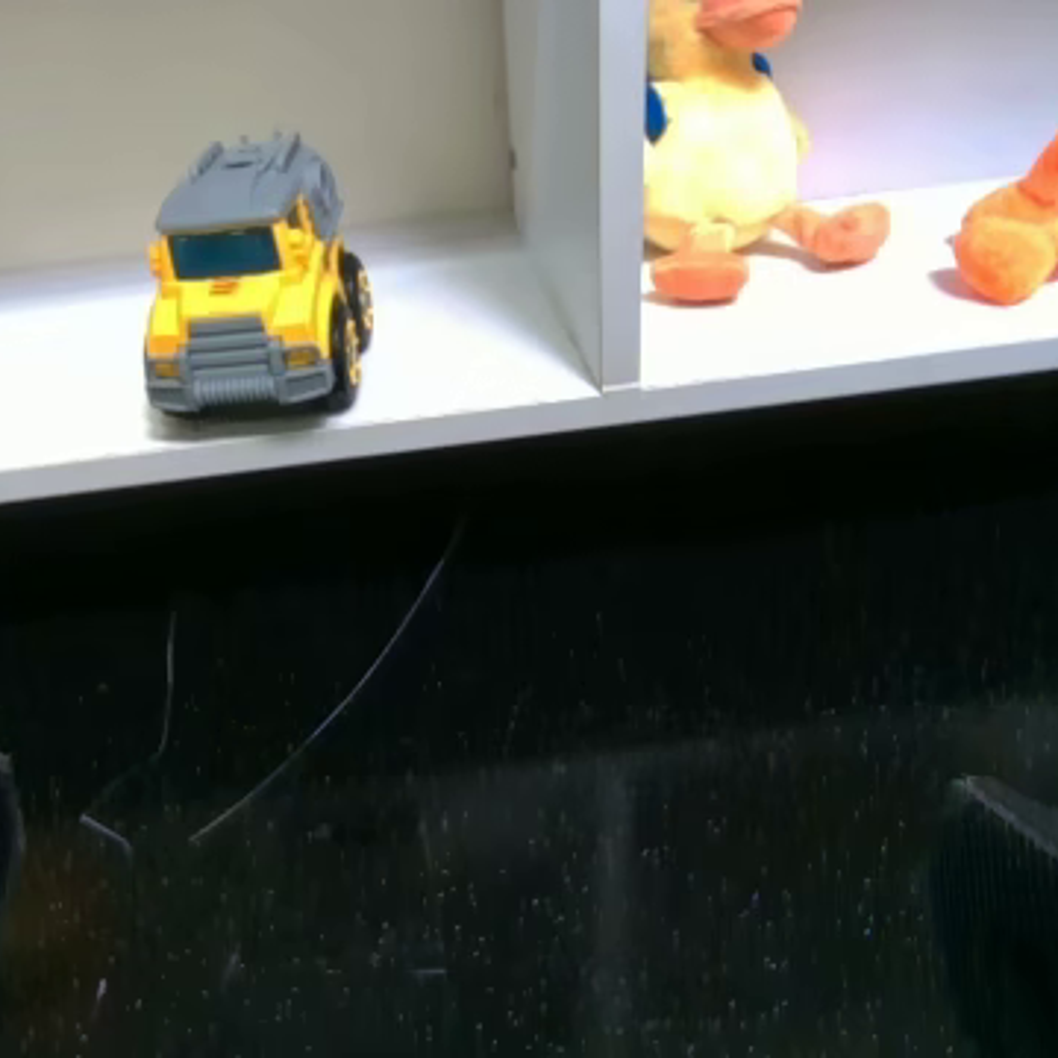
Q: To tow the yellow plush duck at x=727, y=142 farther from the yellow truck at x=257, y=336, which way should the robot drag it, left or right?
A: Right
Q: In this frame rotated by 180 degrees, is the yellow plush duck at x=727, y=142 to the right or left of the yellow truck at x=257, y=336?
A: Left
